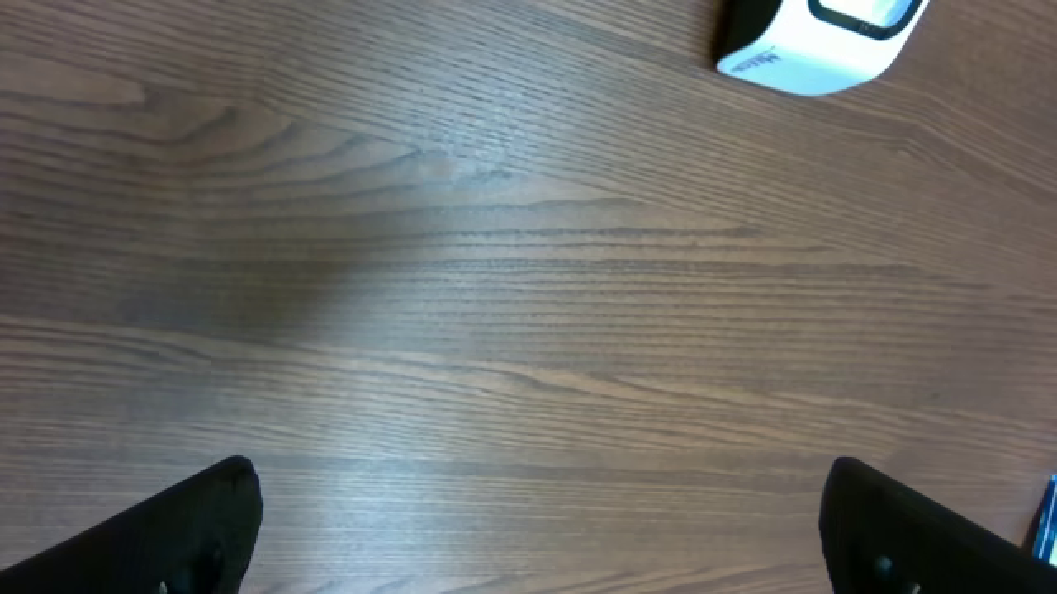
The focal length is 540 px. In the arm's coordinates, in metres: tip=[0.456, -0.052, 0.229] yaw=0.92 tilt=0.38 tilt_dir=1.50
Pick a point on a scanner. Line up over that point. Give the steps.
Scanner: pixel (818, 42)
Spot straight below the gripper: (400, 260)
Offset right in the picture: about 0.219 m
Offset up in the picture: about 0.120 m
Picture right, in the arm's axes = (cos(yaw), sin(yaw)) = (cos(0.92), sin(0.92)) = (0.606, 0.796)
Picture up, in the arm's axes = (-sin(yaw), cos(yaw)) = (-0.796, 0.606)
Move = offset right * picture right + offset up * picture up = 0.219 * (0.606, 0.796) + 0.120 * (-0.796, 0.606) = (0.037, 0.247) m
Goal = tip + move = (0.456, -0.052) + (0.037, 0.247) = (0.493, 0.195) m
Distance to move = sqrt(0.037^2 + 0.247^2) = 0.250 m
Already lined up (within 0.02 m)? 0.250 >= 0.02, so no
